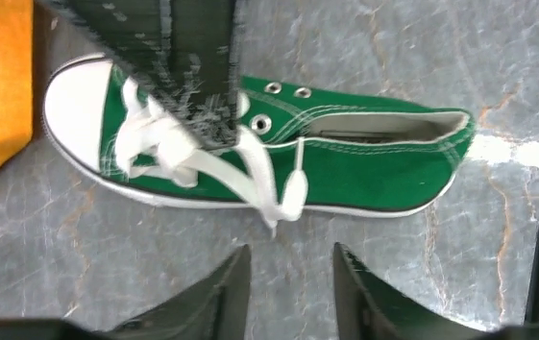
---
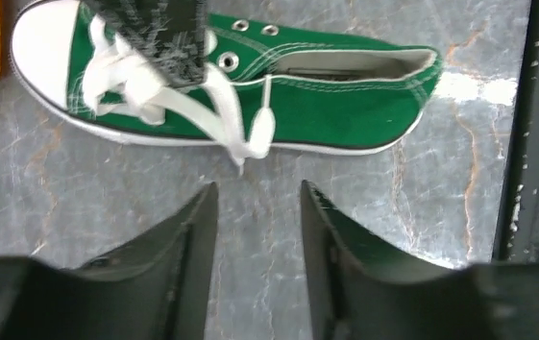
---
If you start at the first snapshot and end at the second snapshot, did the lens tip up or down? down
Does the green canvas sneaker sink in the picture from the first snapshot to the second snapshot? no
